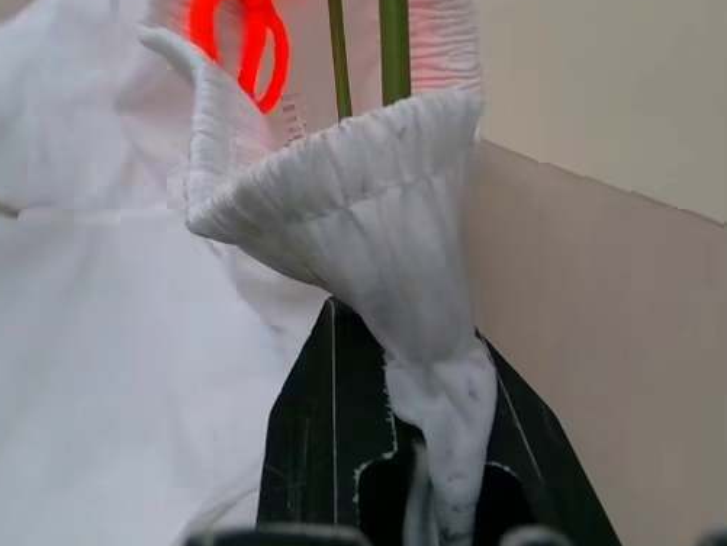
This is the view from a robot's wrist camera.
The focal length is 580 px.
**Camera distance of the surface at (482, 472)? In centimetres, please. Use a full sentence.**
The z-distance from the camera to the surface at (482, 472) is 6.0 cm.

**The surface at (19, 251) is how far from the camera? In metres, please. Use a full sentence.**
The distance from the camera to the surface at (19, 251) is 0.258 m.

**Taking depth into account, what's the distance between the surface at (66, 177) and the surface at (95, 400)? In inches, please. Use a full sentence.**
The estimated distance from the surface at (95, 400) to the surface at (66, 177) is 4.7 in.

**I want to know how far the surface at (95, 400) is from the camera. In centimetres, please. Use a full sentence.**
The range from the camera to the surface at (95, 400) is 21.9 cm.

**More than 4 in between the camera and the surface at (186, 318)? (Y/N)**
Y.

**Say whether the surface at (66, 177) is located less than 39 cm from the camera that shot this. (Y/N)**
Y.

